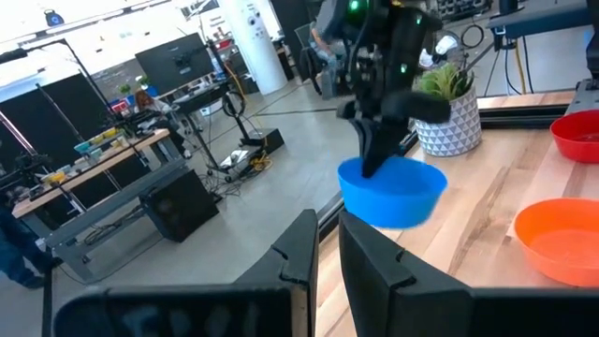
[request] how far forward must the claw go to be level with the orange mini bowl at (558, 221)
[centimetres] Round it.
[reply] 26
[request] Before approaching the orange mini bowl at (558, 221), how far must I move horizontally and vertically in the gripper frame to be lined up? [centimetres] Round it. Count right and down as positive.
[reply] (+33, +14)
